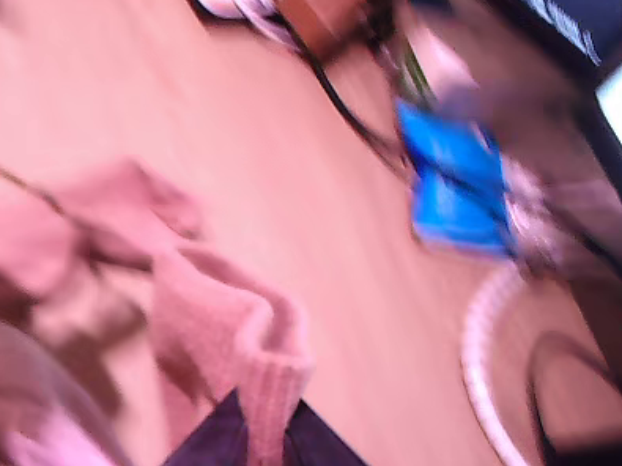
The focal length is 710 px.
Who's farther from the camera here, the point at (299, 262) or the point at (318, 16)?
Answer:
point at (318, 16)
Find the distance between the point at (528, 98) and the camera. In centimetres, please.
Answer:
58.2
Compute the norm of the vector from the point at (528, 98) to the point at (460, 96). In centimetres, please.
Answer:
6.4
